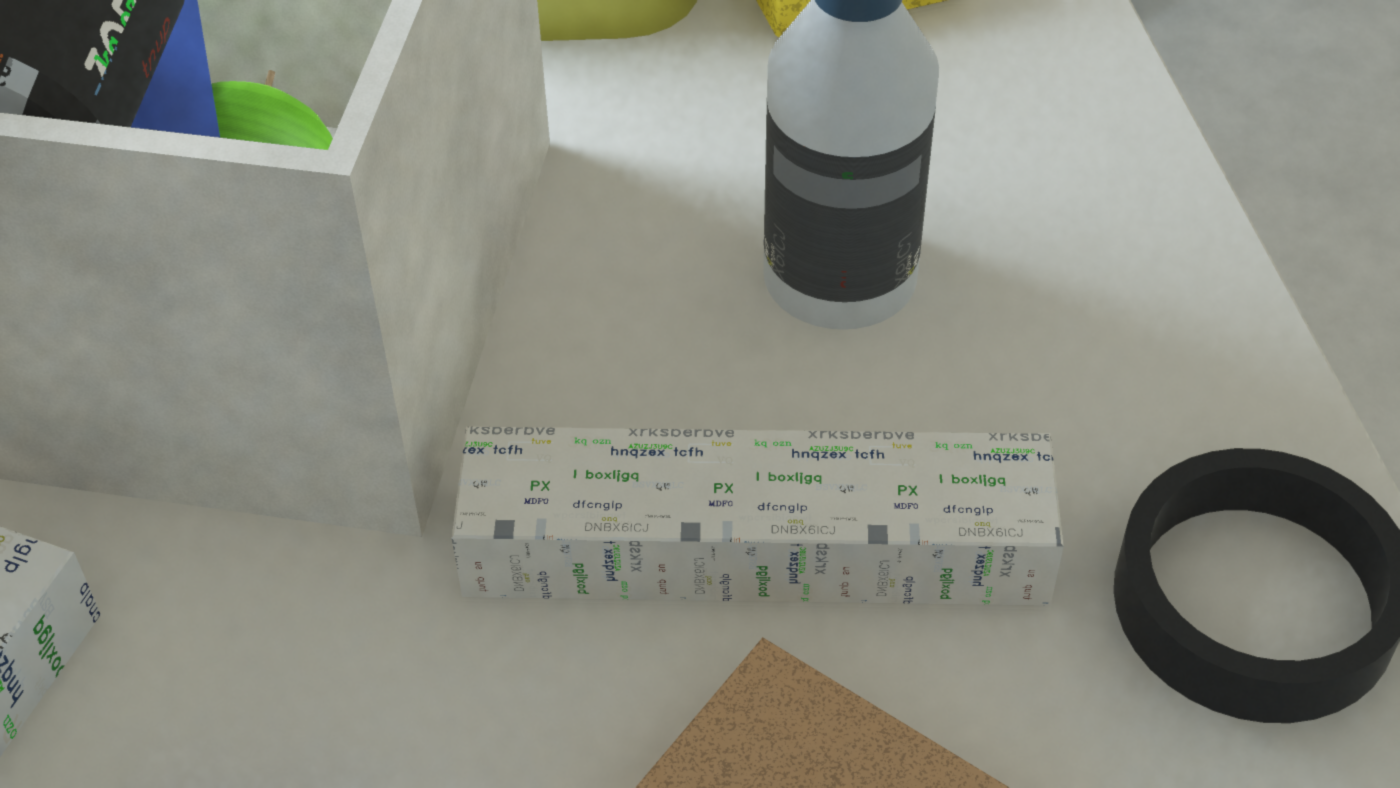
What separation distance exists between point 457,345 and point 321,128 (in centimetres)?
8.8

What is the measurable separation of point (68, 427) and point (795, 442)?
0.799 feet

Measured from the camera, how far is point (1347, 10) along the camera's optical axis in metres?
1.99

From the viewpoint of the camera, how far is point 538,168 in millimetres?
790

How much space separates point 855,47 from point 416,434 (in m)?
0.19

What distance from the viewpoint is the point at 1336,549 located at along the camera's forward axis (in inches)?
26.44

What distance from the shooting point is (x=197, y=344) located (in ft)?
2.03

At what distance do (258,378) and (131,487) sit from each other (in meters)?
0.09

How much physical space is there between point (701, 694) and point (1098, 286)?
23.3 centimetres

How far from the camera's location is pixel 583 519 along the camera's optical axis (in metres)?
0.64

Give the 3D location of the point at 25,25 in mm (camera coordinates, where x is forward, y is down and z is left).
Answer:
(574, -107, 195)

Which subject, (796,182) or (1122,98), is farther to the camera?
(1122,98)

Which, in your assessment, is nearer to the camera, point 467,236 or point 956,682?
point 956,682

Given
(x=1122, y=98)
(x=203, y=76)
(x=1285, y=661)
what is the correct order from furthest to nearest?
(x=1122, y=98), (x=203, y=76), (x=1285, y=661)

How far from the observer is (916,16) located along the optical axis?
854 millimetres

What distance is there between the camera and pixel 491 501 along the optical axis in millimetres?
645

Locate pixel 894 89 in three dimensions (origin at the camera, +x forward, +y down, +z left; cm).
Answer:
(65.9, -10.1, -6.5)

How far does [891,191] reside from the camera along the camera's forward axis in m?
0.69

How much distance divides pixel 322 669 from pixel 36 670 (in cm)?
8.9

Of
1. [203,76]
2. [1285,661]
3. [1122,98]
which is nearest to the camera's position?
[1285,661]

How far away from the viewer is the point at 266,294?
0.59 meters

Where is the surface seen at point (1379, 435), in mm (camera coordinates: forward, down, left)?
(1636, 34, -560)
